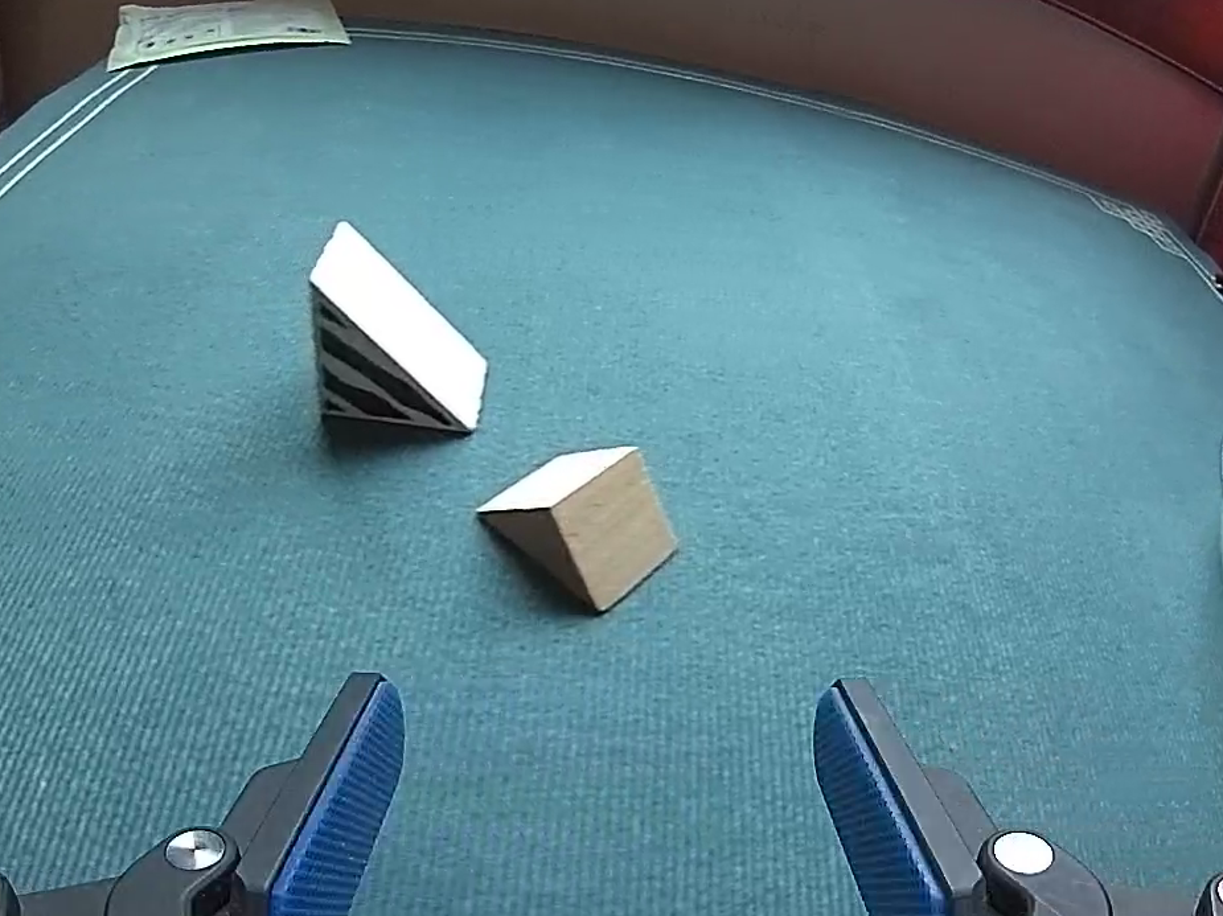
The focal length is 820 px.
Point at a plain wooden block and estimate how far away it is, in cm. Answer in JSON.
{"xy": [590, 518], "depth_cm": 17.7}
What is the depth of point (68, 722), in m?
0.13
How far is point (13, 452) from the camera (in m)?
0.17
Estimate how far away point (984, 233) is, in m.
0.38
